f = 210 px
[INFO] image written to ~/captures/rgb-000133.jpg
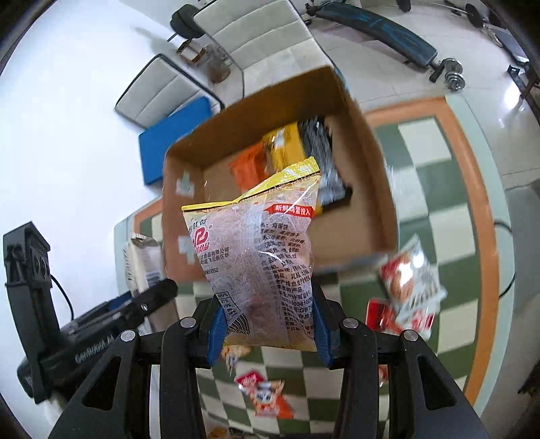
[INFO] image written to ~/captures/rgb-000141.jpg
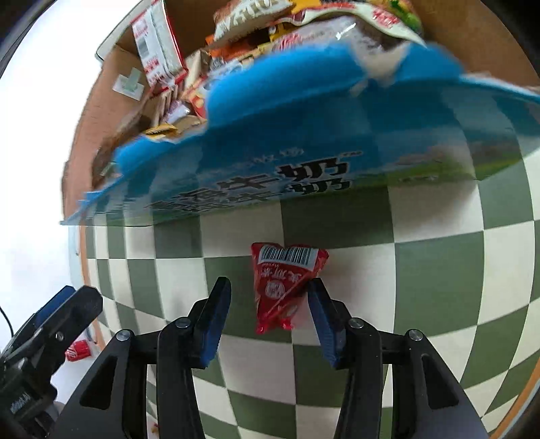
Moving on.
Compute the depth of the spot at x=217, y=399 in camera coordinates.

18.5 centimetres

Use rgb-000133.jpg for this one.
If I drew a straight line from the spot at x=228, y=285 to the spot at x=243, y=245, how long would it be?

2.1 centimetres

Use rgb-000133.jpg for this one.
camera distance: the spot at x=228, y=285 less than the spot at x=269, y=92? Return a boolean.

true

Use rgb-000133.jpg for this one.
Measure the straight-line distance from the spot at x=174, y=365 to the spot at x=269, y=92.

31.9 centimetres

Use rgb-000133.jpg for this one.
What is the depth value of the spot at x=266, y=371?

34.0 centimetres

